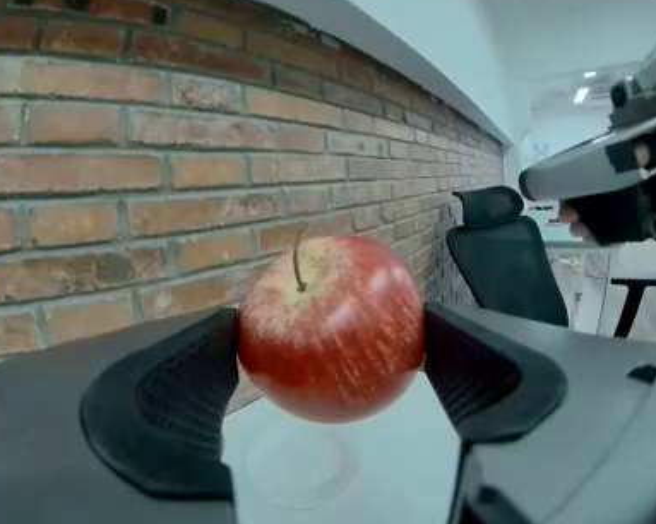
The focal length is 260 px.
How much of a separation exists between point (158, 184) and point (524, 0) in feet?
11.09

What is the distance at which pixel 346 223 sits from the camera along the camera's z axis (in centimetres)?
53.9

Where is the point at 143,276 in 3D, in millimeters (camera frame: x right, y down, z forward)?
(-225, 28, 287)

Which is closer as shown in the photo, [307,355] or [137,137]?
[307,355]

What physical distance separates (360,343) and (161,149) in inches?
13.11

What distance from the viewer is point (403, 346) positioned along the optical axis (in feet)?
0.27

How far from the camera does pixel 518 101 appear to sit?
2098 millimetres

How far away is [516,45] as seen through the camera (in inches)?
70.37

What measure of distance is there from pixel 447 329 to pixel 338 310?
0.03m

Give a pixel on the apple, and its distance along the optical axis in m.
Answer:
(331, 327), 0.076 m

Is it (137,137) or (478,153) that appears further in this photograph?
(478,153)

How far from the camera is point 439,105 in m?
0.88

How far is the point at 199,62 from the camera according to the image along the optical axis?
270 mm

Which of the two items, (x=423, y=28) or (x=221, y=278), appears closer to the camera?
(x=221, y=278)

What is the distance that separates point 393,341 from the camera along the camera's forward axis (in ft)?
0.26

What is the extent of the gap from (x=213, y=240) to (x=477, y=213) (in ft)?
2.85

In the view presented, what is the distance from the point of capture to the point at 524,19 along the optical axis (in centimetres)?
149.1

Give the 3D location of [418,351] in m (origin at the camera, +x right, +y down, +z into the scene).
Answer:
(0.030, 0.032, 0.087)

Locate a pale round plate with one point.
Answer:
(290, 470)
